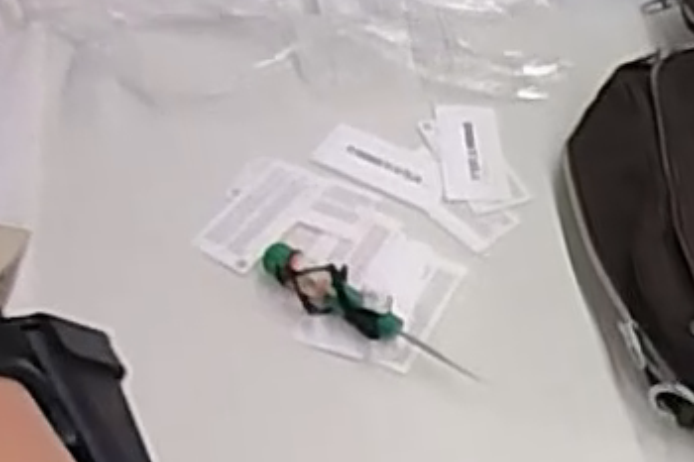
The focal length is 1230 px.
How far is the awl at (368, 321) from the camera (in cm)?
65.4
